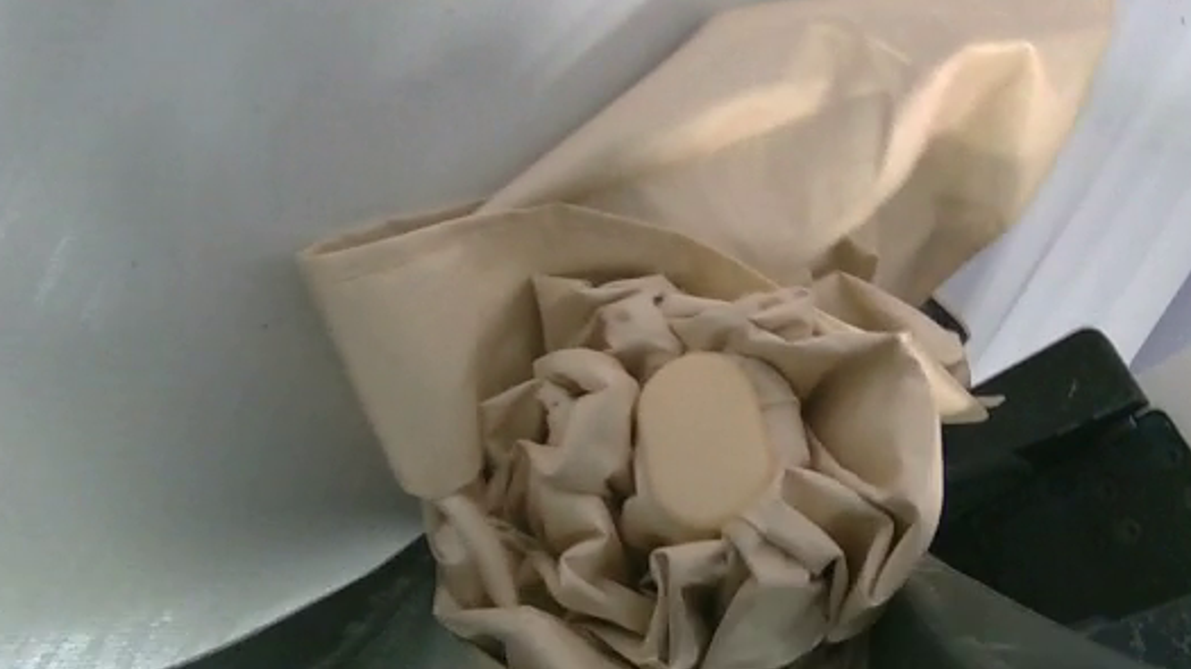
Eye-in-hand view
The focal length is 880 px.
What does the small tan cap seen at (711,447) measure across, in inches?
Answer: 0.6in
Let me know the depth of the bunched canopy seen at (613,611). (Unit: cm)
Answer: 9.8cm
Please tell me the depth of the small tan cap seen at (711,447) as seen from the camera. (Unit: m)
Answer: 0.099m
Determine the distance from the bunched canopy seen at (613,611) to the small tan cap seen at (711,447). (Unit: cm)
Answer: 2.1cm
